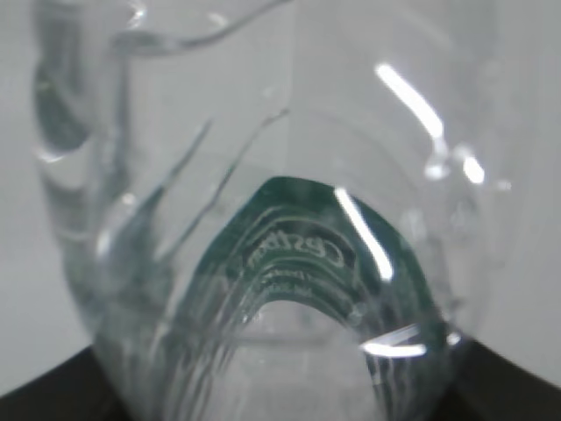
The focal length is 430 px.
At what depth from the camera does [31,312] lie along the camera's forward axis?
0.277 metres

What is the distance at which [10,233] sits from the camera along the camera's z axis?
240 millimetres

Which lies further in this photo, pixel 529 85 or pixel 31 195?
pixel 529 85

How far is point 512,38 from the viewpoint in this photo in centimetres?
37.7

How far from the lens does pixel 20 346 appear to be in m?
0.274

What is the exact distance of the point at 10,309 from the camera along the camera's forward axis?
10.08 inches

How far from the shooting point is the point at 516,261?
0.360m

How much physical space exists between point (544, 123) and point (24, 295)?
0.412 meters

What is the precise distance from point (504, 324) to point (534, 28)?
9.90 inches

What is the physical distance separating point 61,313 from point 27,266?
63mm

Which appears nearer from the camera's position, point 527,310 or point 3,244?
point 3,244

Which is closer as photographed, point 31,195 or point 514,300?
point 31,195

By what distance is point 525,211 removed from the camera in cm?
36.4

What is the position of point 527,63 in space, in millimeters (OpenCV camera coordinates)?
(209, -112, 371)

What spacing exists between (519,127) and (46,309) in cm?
38.6

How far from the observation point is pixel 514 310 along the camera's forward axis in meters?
0.357

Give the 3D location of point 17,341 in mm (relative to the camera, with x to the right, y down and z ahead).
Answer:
(-165, 92, 271)

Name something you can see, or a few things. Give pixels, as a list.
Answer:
- clear ribbed bottle wall (263, 219)
- dark green label band (298, 254)
